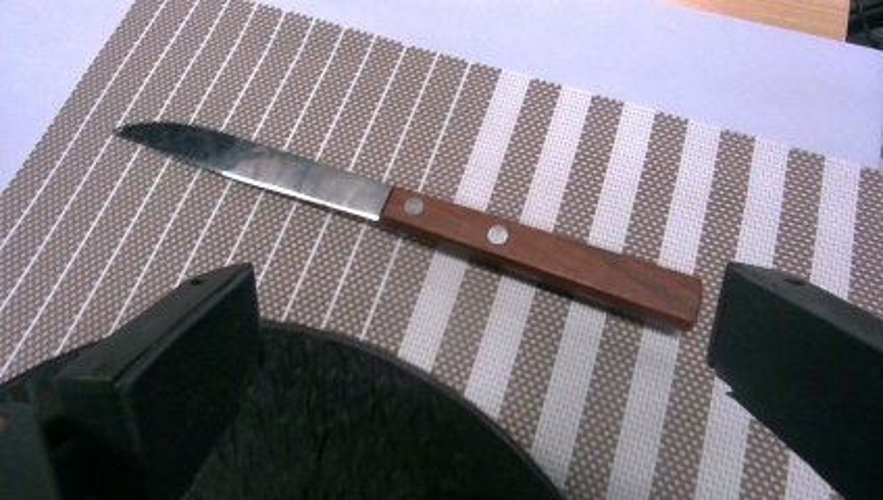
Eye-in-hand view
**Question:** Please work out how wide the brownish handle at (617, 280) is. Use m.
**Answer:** 0.014 meters

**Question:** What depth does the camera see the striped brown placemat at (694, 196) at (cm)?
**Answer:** 14.7 centimeters

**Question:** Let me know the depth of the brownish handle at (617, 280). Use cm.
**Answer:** 13.0 centimeters

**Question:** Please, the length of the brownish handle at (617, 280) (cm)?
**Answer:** 9.5 centimeters

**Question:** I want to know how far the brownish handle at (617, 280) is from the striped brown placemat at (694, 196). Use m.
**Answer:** 0.045 meters

